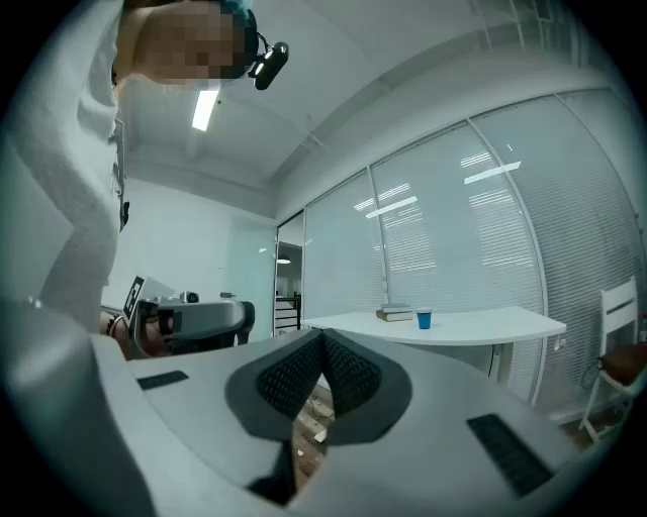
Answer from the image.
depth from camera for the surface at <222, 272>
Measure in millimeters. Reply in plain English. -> The depth of the surface at <222, 272> is 2061 millimeters.
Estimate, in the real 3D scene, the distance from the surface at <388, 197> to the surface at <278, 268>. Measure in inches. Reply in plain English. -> The segment joining the surface at <388, 197> and the surface at <278, 268> has a length of 82.6 inches.
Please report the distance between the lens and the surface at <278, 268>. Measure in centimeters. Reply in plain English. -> The surface at <278, 268> has a depth from the camera of 265.1 centimeters.
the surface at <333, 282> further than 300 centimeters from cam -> no
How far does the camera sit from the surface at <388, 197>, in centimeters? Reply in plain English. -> From the lens, the surface at <388, 197> is about 128.5 centimeters away.
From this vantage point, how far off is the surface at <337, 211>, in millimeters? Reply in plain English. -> The surface at <337, 211> has a depth from the camera of 1734 millimeters.
